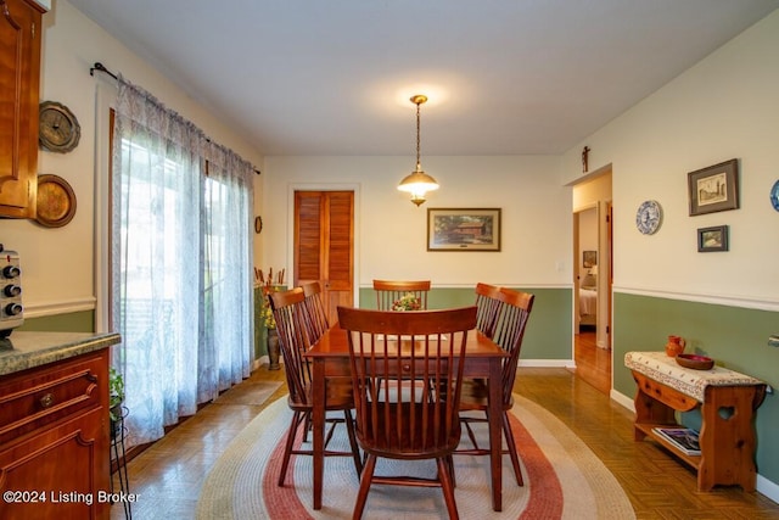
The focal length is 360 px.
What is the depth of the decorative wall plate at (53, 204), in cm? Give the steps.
Edge pixels: (53, 174), (53, 228)
Physical span ≈ 26.6 cm
Apparent span = 228 − 174 = 54 px
Depth = focal length × physical span / apparent span = 360 × 26.6 / 54 = 177.3 cm
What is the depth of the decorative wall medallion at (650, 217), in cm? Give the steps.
Edge pixels: (649, 199), (649, 235)
Physical span ≈ 28.2 cm
Apparent span = 235 − 199 = 36 px
Depth = focal length × physical span / apparent span = 360 × 28.2 / 36 = 282.0 cm
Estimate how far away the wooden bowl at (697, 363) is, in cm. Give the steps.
Edge pixels: (674, 358), (714, 364)
Physical span ≈ 23.9 cm
Apparent span = √((714 − 674)² + (364 − 358)²) = 40 px
Depth = focal length × physical span / apparent span = 360 × 23.9 / 40 = 215.1 cm
